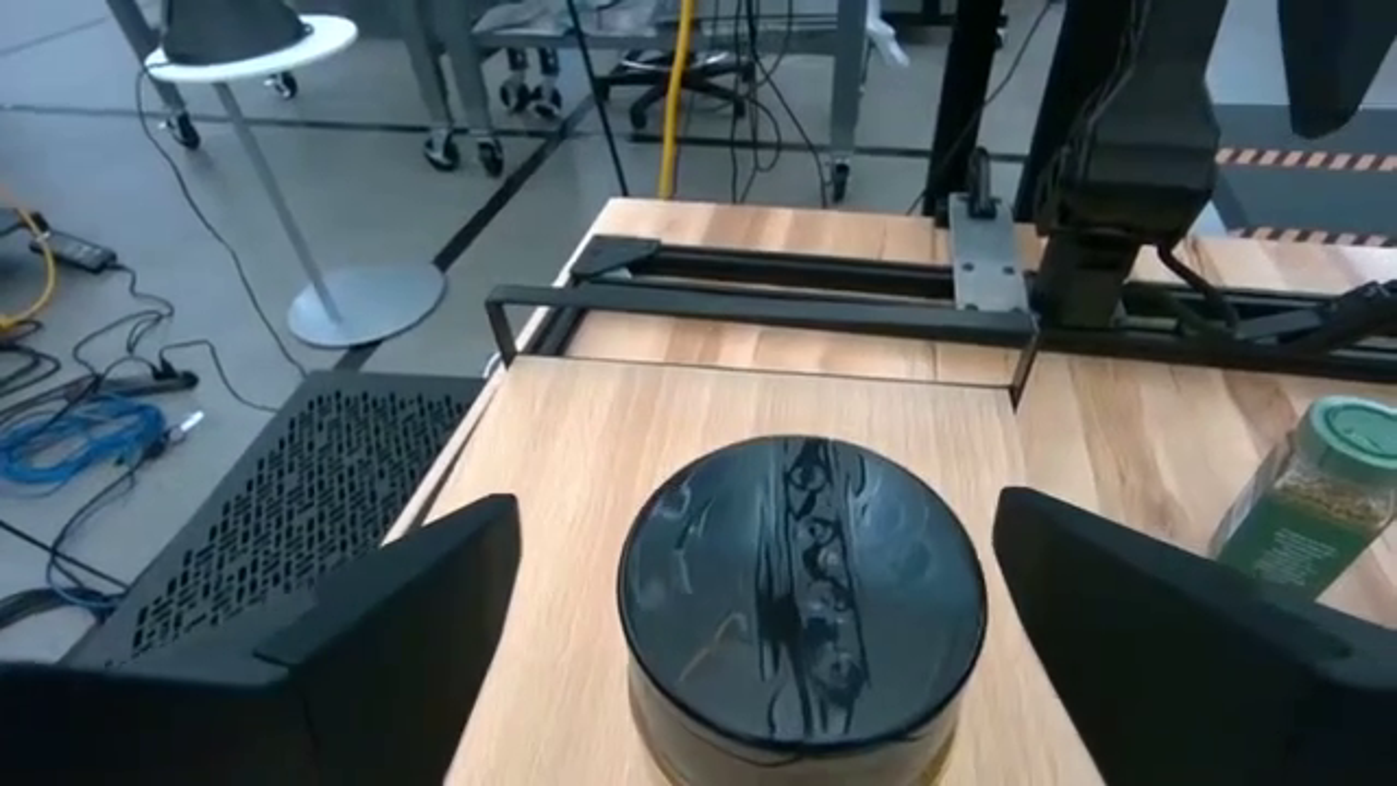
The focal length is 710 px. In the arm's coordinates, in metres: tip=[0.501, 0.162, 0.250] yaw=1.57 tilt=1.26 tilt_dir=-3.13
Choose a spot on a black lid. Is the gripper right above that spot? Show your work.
Black lid: pixel (797, 570)
Going straight down, the gripper lands at: (769, 523)
Error right in the image ≈ 0.001 m
Error up in the image ≈ -0.021 m
Image right, in the arm's axes = (cos(yaw), sin(yaw)) = (cos(1.57), sin(1.57)) = (0.001, 1.000)
Image up, in the arm's axes = (-sin(yaw), cos(yaw)) = (-1.000, 0.001)
Move = error right × image right + error up × image up = 0.001 × (0.001, 1.000) + (-0.021) × (-1.000, 0.001) = (0.021, 0.001) m
Goal = tip + move = (0.501, 0.162) + (0.021, 0.001) = (0.522, 0.163) m
Distance to move = √(0.021² + 0.001²) = 0.021 m
Lined up (within 0.02 m)? 0.021 ≥ 0.02, so no
